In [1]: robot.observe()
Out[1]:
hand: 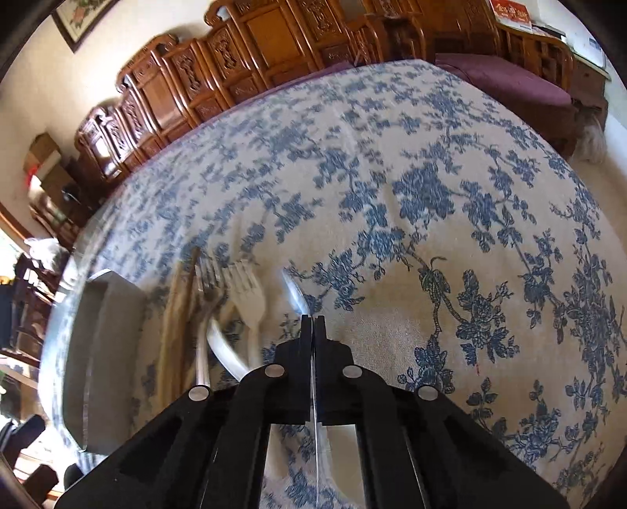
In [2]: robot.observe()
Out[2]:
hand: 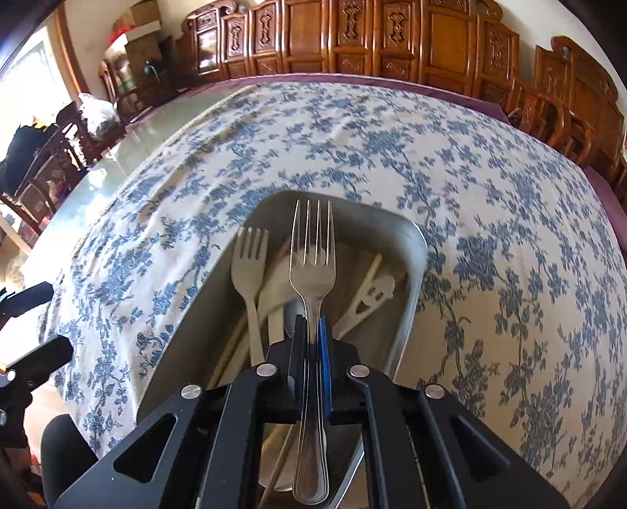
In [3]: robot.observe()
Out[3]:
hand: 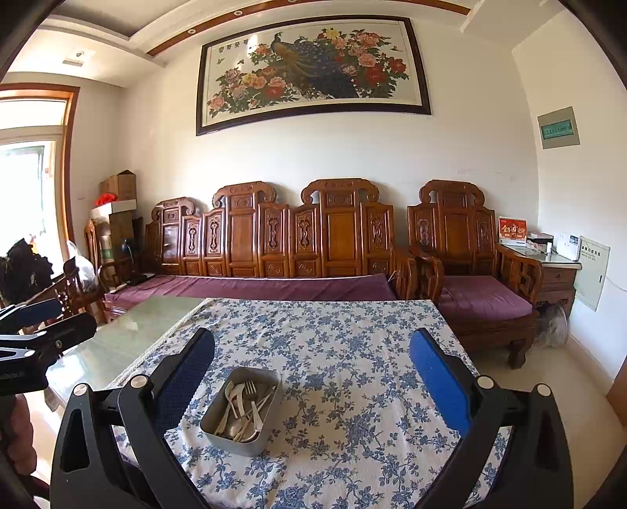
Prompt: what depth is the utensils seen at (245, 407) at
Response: 437mm

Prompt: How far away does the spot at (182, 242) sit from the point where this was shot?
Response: 1804mm

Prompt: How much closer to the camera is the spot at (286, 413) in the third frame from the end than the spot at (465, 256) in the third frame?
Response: 1363mm

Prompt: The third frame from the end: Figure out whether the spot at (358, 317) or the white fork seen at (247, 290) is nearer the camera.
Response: the spot at (358, 317)

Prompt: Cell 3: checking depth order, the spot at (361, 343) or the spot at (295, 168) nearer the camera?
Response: the spot at (361, 343)

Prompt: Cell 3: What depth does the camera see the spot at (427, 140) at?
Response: 1402mm

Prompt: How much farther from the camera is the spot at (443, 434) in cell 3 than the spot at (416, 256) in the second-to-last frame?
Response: 179mm

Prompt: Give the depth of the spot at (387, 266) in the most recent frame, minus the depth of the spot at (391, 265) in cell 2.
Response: 1354mm

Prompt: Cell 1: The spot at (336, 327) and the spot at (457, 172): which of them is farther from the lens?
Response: the spot at (457, 172)

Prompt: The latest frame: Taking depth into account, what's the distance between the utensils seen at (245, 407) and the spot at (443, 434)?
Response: 414mm

